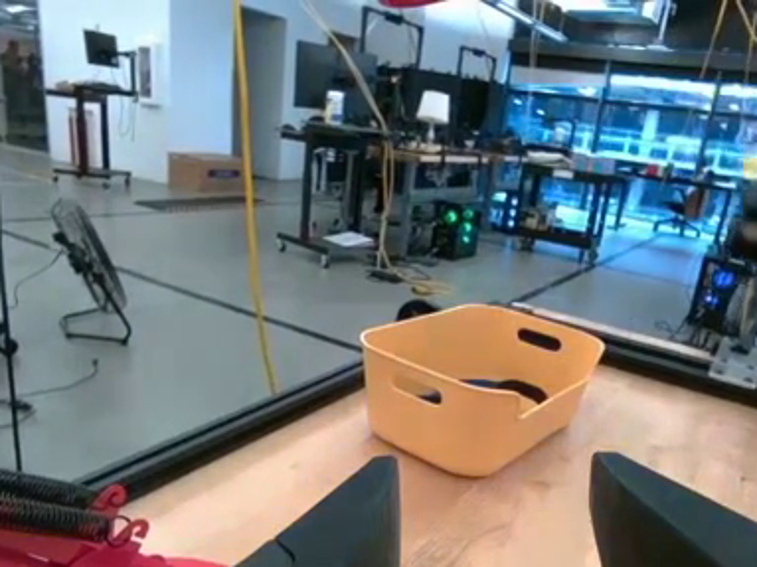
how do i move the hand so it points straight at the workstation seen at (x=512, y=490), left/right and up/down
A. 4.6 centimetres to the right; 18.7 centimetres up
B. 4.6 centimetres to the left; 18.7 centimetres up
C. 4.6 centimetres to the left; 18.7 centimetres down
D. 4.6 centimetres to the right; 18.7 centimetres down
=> D
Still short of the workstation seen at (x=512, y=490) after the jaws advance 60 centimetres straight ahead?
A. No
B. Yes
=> A
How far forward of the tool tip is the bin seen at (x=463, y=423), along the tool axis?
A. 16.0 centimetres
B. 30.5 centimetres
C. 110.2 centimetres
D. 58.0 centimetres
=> B
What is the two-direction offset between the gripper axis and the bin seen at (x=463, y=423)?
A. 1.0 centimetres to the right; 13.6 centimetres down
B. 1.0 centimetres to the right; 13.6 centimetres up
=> A
